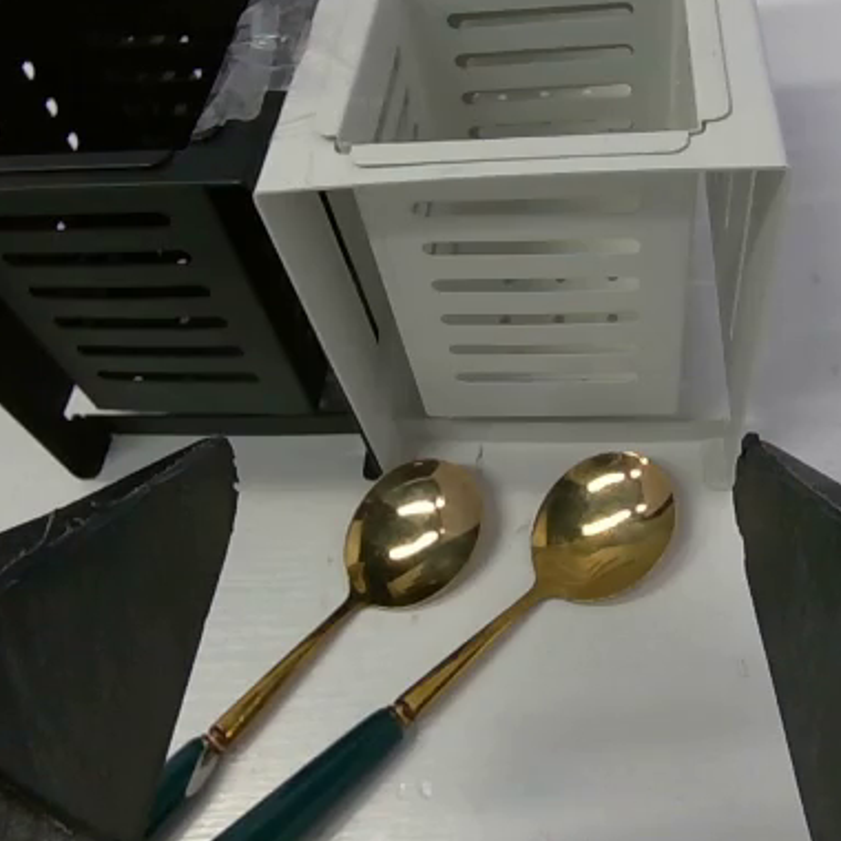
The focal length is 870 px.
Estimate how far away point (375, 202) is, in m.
0.183
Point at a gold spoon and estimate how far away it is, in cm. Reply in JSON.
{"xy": [605, 525], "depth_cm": 24.5}
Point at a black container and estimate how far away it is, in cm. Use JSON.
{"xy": [23, 187], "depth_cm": 18.7}
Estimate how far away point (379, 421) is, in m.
0.247
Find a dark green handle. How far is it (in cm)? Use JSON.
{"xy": [295, 811], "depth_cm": 21.5}
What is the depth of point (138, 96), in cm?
26.3
